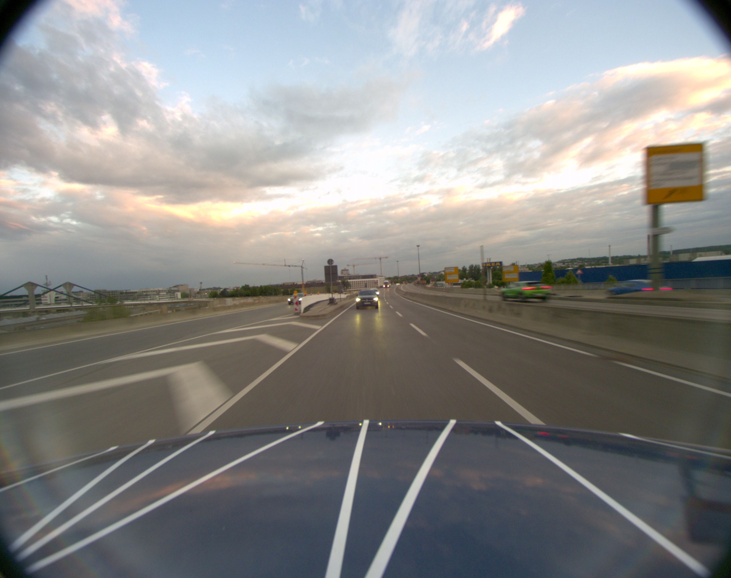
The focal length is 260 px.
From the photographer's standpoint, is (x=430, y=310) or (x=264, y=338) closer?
(x=264, y=338)

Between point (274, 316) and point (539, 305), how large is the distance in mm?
17603

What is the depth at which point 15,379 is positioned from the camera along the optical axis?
5683 millimetres

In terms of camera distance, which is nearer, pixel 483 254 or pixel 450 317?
pixel 483 254

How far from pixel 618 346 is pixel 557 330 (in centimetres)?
191

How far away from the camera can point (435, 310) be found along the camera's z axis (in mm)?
20075

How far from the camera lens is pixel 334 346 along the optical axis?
7.76 metres

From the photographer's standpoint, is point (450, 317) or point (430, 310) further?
point (430, 310)

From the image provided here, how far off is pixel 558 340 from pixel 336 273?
18.9m

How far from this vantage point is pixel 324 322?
13.8 metres

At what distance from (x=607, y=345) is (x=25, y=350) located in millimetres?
17156

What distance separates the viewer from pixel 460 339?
8736mm

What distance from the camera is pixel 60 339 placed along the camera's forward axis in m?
9.74

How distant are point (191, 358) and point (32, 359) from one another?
5096mm

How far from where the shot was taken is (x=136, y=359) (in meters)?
7.07

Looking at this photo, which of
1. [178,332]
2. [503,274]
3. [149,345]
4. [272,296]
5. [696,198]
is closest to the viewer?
[149,345]

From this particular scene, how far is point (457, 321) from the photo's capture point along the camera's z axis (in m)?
13.4

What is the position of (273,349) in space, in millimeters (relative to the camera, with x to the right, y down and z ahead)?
(-2831, 1728, 7754)

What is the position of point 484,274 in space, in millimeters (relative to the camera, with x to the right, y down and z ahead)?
(6076, -901, 13278)

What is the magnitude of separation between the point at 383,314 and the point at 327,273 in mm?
7870

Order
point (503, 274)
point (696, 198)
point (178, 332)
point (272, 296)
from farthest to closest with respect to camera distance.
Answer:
point (503, 274) → point (272, 296) → point (696, 198) → point (178, 332)

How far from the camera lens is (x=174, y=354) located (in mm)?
7493

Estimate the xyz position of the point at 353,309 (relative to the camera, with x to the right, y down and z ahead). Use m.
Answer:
(-1.12, 1.49, 21.82)
